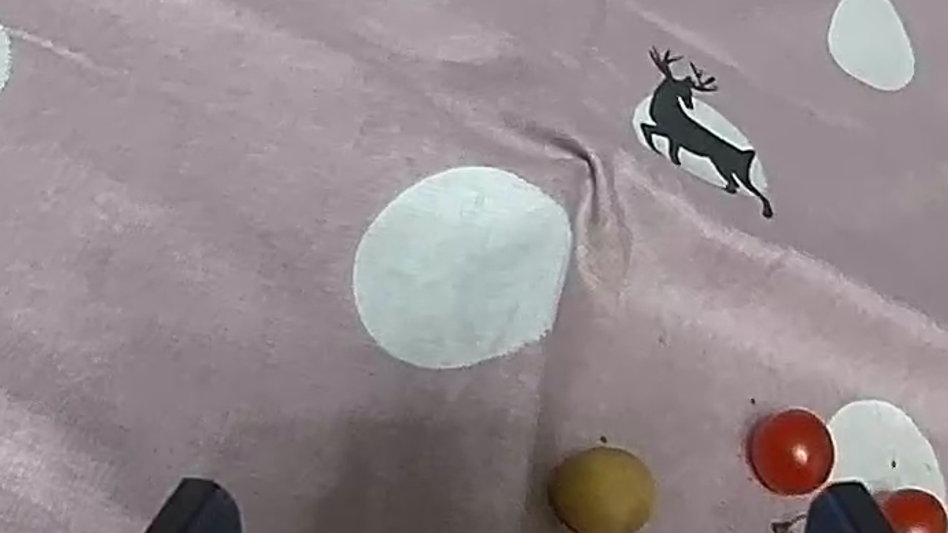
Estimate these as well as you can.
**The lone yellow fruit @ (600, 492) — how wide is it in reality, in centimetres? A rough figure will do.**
It's about 3cm across.

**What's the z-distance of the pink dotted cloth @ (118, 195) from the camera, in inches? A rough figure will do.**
Looks like 9in.

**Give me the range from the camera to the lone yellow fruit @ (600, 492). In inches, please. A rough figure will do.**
Roughly 9in from the viewpoint.

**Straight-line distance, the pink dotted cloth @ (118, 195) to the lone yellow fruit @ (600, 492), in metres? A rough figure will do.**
Straight line: 0.16m.

